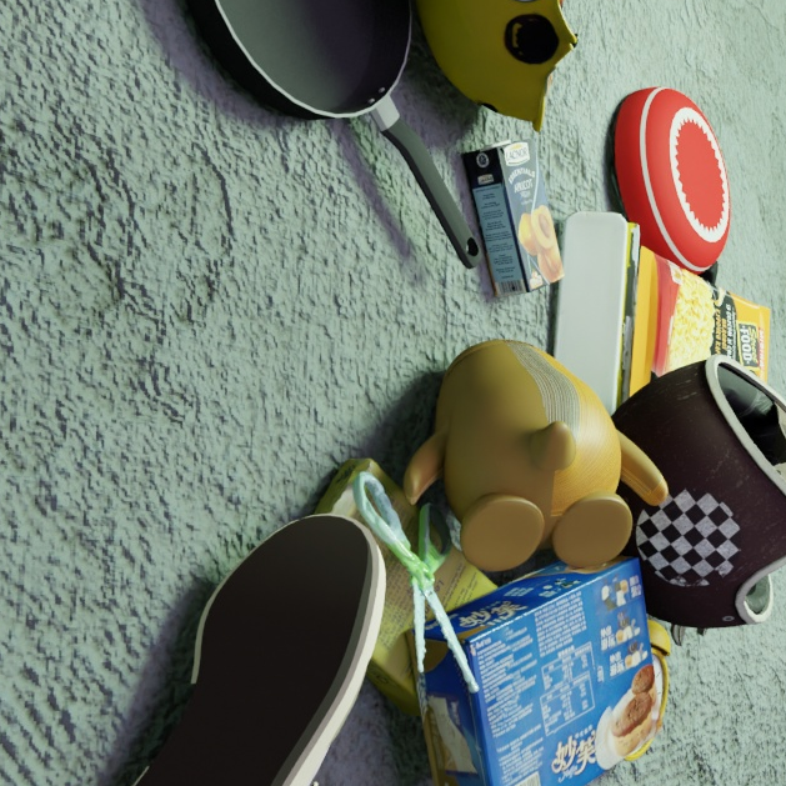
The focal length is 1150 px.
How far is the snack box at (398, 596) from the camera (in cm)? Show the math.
Edge pixels: (351, 459), (414, 714)
Physical size parallel to the image plane: about 19.6 cm
Apparent size = sqrt((414 - 351)^2 + (714 - 459)^2) = 263 px
Distance = focal length * physical size / apparent size = 1150 * 19.6 / 263 = 85.7 cm
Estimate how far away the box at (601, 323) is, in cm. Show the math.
Edge pixels: (623, 216), (608, 410)
Physical size parallel to the image plane: about 19.0 cm
Apparent size = sqrt((623 - 608)^2 + (410 - 216)^2) = 195 px
Distance = focal length * physical size / apparent size = 1150 * 19.0 / 195 = 112.1 cm
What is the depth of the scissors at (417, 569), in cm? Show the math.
Edge pixels: (352, 484), (423, 690)
Physical size parallel to the image plane: about 15.0 cm
Apparent size = sqrt((423 - 352)^2 + (690 - 484)^2) = 218 px
Distance = focal length * physical size / apparent size = 1150 * 15.0 / 218 = 79.1 cm
